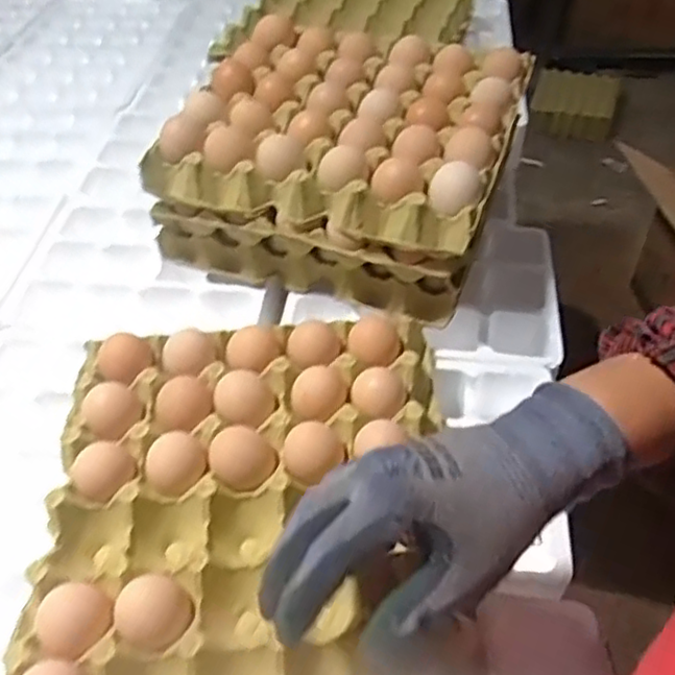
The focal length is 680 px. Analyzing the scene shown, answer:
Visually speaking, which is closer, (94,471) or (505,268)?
(94,471)

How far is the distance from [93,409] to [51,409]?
85 millimetres

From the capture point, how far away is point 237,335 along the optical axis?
21.45 inches

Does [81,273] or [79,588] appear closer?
[79,588]

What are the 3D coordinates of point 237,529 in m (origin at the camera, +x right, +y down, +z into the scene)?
(-0.071, 0.135, 0.479)

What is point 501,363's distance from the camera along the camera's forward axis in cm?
56.8

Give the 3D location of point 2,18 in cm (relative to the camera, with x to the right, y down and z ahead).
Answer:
(-59.2, -56.4, 117.4)

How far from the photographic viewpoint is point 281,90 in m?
0.649

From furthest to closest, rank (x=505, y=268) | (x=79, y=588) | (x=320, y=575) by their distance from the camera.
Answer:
(x=505, y=268)
(x=79, y=588)
(x=320, y=575)

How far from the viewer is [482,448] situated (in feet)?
1.059

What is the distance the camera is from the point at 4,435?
552 mm

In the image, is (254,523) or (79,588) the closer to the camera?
(79,588)

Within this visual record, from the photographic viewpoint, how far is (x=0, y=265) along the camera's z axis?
0.688 meters

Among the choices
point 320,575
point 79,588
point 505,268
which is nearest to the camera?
point 320,575

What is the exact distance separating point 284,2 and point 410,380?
2.317 ft

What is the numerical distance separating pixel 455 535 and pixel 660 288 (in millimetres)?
1245

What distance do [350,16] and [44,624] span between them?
84.1cm

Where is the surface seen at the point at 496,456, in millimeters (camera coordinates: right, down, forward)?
(74, 56, 319)

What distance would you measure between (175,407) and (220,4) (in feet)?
2.982

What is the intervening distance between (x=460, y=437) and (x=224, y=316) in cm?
35.7

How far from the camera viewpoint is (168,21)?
113.3 centimetres

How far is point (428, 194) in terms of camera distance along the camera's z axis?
53.4cm

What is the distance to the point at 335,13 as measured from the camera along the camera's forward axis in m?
0.930
